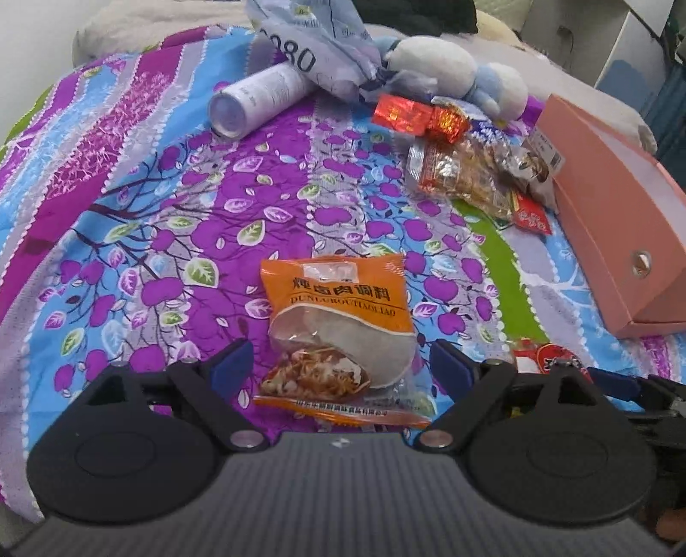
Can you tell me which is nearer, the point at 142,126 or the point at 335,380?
the point at 335,380

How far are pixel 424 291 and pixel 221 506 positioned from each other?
19.5 centimetres

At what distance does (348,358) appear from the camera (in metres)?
0.15

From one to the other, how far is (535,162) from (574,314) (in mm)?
178

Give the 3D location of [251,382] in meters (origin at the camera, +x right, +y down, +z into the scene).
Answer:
(-0.049, 0.057, 0.163)

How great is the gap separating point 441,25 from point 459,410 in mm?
960

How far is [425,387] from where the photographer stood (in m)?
0.18

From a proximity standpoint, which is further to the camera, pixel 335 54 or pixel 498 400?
pixel 335 54

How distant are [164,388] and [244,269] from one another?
0.415 ft

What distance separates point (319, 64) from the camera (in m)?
0.31

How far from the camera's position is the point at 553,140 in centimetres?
32.4

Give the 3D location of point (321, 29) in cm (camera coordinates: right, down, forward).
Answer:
(-2.8, -32.4, 32.5)

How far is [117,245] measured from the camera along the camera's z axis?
18.5 centimetres

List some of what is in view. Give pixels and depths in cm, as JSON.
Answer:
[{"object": "plush toy", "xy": [451, 73], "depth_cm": 35.6}, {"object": "orange seasoning packet", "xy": [339, 329], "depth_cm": 15.2}, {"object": "white tube", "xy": [260, 102], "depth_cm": 28.3}, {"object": "crumpled plastic bag", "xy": [316, 46], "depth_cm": 29.6}, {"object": "patterned bedspread", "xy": [141, 240], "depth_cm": 19.3}]

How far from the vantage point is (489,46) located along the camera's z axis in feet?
2.23

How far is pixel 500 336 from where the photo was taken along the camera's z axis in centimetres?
20.7

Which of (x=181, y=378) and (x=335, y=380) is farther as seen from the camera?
(x=335, y=380)

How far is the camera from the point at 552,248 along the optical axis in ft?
0.95
